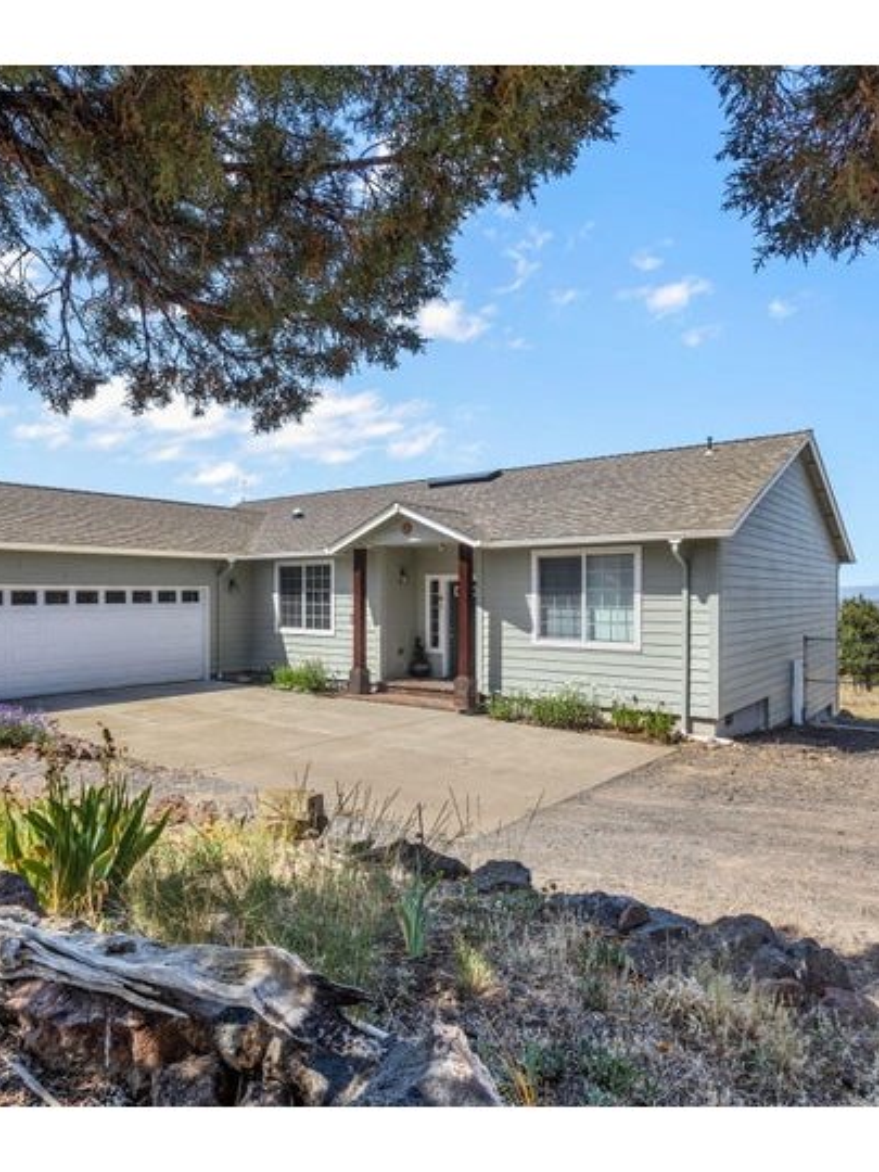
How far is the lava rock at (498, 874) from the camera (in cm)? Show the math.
Edges: (470, 877), (532, 874)
True size ~ 32.9 cm
Apparent size = sqrt((532 - 470)**2 + (877 - 874)**2) = 62 px
Focal length ~ 760 px
Depth = focal length * true size / apparent size = 760 * 32.9 / 62 = 403.3 cm
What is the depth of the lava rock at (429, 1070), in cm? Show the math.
Edges: (353, 1101), (505, 1101)
True size ~ 37.2 cm
Apparent size = 505 - 353 = 152 px
Depth = focal length * true size / apparent size = 760 * 37.2 / 152 = 186.0 cm
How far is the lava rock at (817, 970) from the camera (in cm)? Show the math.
Edges: (803, 938), (822, 995)
True size ~ 23.9 cm
Apparent size = sqrt((822 - 803)**2 + (995 - 938)**2) = 60 px
Depth = focal length * true size / apparent size = 760 * 23.9 / 60 = 302.7 cm
